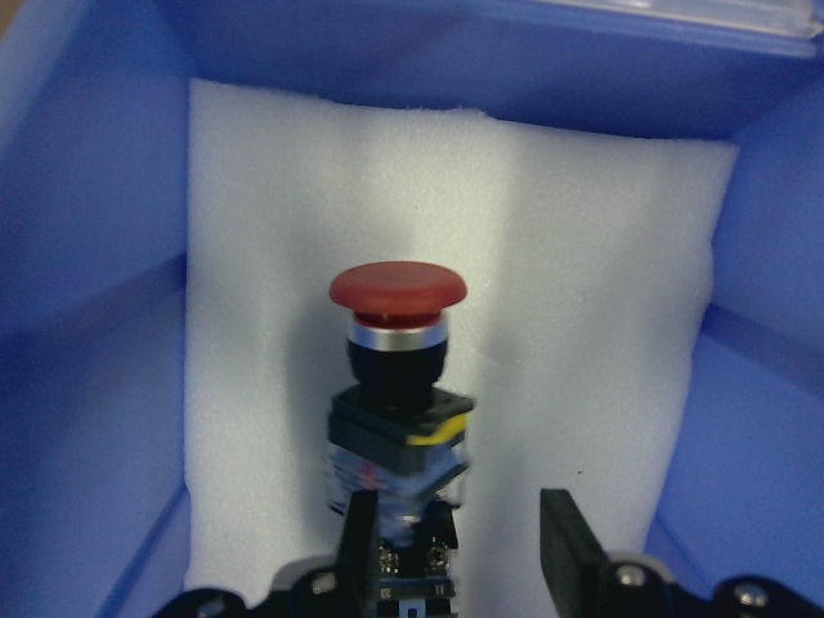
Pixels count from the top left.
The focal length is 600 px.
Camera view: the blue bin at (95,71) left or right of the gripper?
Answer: left
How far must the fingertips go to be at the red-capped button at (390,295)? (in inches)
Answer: 2.5
